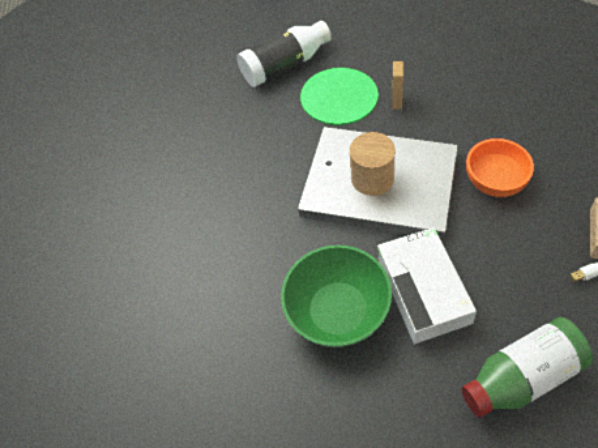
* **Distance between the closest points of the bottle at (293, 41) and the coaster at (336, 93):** 2.6 cm
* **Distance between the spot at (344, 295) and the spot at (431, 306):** 9.6 cm
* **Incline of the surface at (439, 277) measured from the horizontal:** 0 deg
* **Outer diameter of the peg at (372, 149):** 5.1 cm
